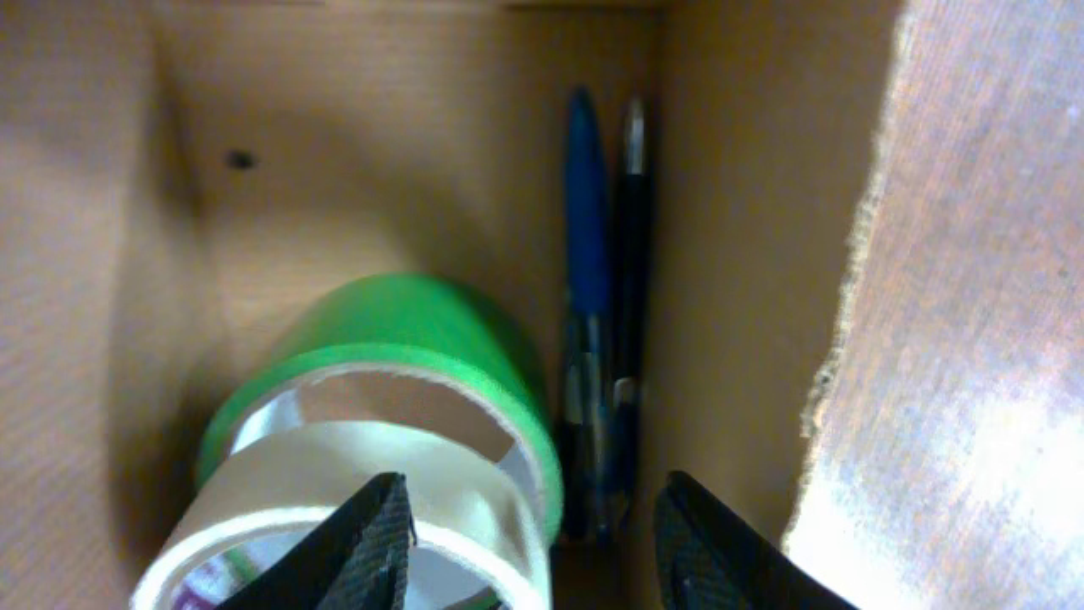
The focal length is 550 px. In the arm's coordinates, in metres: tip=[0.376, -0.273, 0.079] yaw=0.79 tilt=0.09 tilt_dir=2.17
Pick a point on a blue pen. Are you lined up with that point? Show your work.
Blue pen: pixel (588, 429)
Where the gripper would land: (537, 317)
Offset right in the image ≈ 0.017 m
Offset up in the image ≈ -0.035 m
Image right, in the arm's axes = (cos(yaw), sin(yaw)) = (cos(0.79), sin(0.79)) = (0.704, 0.710)
Image up, in the arm's axes = (-sin(yaw), cos(yaw)) = (-0.710, 0.704)
Move = offset right * image right + offset up * image up = 0.017 * (0.704, 0.710) + (-0.035) * (-0.710, 0.704) = (0.037, -0.013) m
Target = tip + move = (0.376, -0.273) + (0.037, -0.013) = (0.413, -0.286) m
Distance to move = sqrt(0.037^2 + (-0.013)^2) = 0.039 m
Lined up (within 0.02 m)? 0.039 >= 0.02, so no
